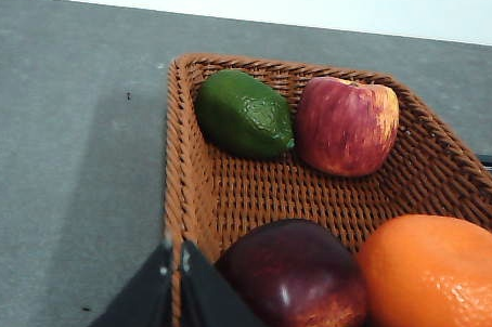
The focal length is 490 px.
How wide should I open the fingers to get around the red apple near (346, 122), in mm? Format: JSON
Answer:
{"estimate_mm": 68}
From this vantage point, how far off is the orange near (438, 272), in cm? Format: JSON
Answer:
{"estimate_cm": 21.3}
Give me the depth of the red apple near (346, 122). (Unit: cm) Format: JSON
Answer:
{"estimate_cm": 33.2}
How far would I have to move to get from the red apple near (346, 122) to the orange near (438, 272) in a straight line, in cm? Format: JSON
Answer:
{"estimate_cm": 13.8}
